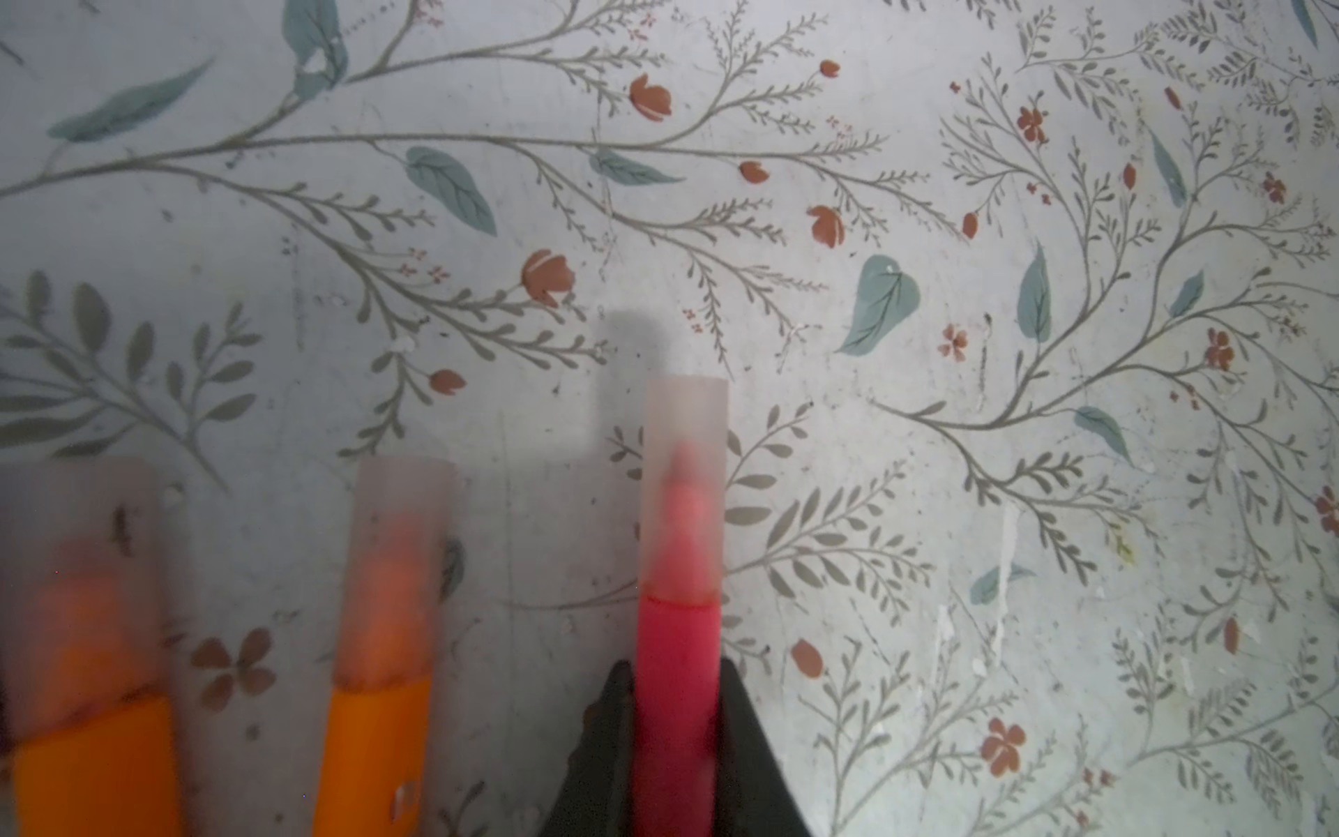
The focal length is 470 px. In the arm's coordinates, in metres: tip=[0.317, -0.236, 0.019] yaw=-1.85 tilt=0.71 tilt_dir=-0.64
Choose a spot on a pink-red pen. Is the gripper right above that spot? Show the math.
Pink-red pen: pixel (677, 696)
Going straight down, the gripper lands at: (670, 682)
Error right in the image ≈ -0.004 m
Error up in the image ≈ 0.003 m
Image right, in the arm's axes = (cos(yaw), sin(yaw)) = (cos(-1.85), sin(-1.85)) = (-0.276, -0.961)
Image up, in the arm's axes = (-sin(yaw), cos(yaw)) = (0.961, -0.276)
Move = error right × image right + error up × image up = -0.004 × (-0.276, -0.961) + 0.003 × (0.961, -0.276) = (0.004, 0.003) m
New position = tip + move = (0.317, -0.236) + (0.004, 0.003) = (0.321, -0.233) m
Length of the move = √(0.004² + 0.003²) = 0.005 m
Lined up (within 0.02 m)? 0.005 < 0.02, so yes
